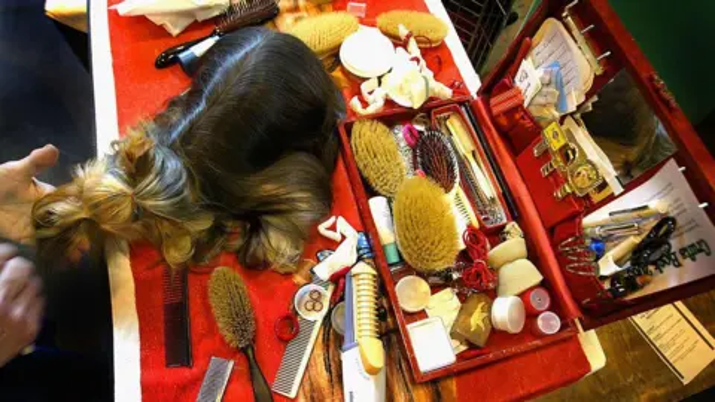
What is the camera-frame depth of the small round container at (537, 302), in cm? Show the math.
Opposite edges: (524, 305), (550, 295)
True span across the view ≈ 3.8 cm
Apparent span = √((550 - 524)² + (305 - 295)²) = 28 px
Focal length ≈ 540 px
Depth = focal length · true span / apparent span = 540 · 3.8 / 28 = 73.3 cm
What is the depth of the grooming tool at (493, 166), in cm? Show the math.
Opposite edges: (465, 103), (518, 218)
True span across the view ≈ 18.7 cm
Apparent span = √((518 - 465)² + (218 - 103)²) = 127 px
Depth = focal length · true span / apparent span = 540 · 18.7 / 127 = 79.5 cm
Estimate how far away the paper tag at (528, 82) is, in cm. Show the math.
Opposite edges: (527, 58), (527, 106)
True span across the view ≈ 6.7 cm
Apparent span = 106 - 58 = 48 px
Depth = focal length · true span / apparent span = 540 · 6.7 / 48 = 75.4 cm
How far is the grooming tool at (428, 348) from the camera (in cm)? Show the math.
Opposite edges: (424, 319), (438, 369)
True span across the view ≈ 6.5 cm
Apparent span = √((438 - 424)² + (369 - 319)²) = 52 px
Depth = focal length · true span / apparent span = 540 · 6.5 / 52 = 67.5 cm
